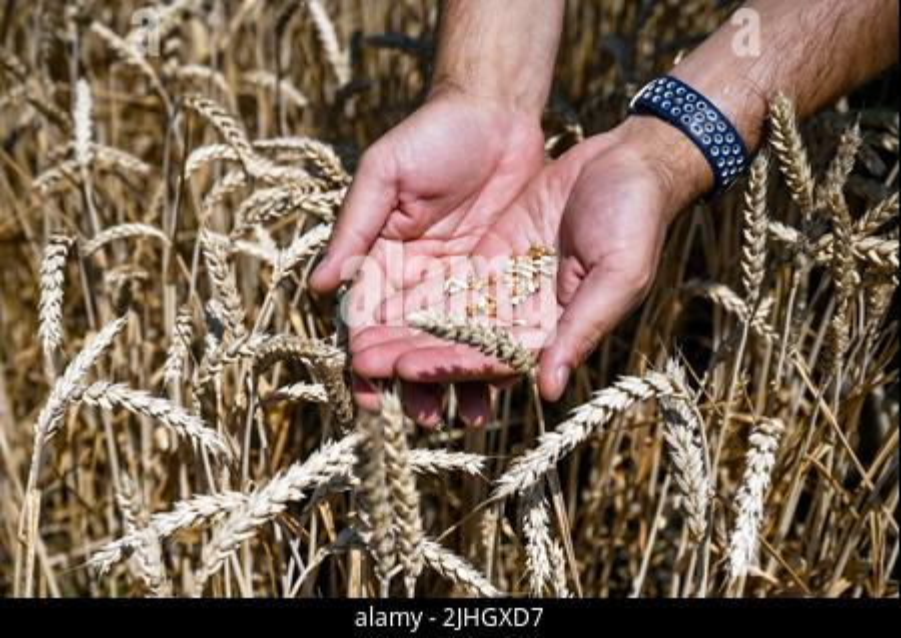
Seen from the camera, point (385, 287) lies at a depth of 97.8 centimetres.
The blue beaded bracelet is at a depth of 98.9 centimetres.
As far as I can tell, point (453, 149) is 101.3 centimetres from the camera.
Measured from the camera, point (623, 195) is 94.0 centimetres away.
